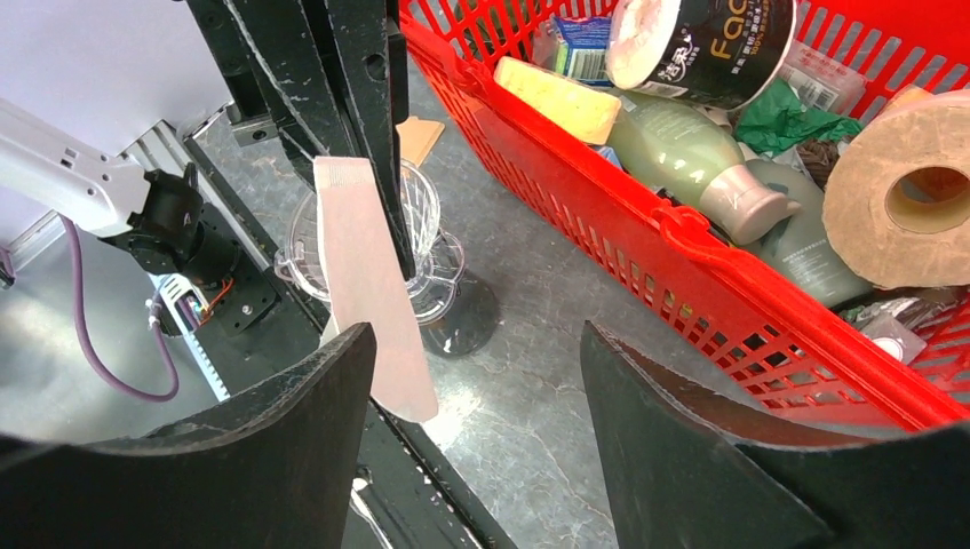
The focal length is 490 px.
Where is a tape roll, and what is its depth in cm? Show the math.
Pixel: (897, 231)
Endpoints: (896, 109), (896, 287)
Apparent size = 287 − 109 = 178 px
Physical size ≈ 11.2 cm
Distance = focal length × physical size ÷ apparent size = 490 × 11.2 ÷ 178 = 30.8 cm
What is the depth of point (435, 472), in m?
0.455
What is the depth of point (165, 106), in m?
0.736
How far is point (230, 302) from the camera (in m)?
0.559
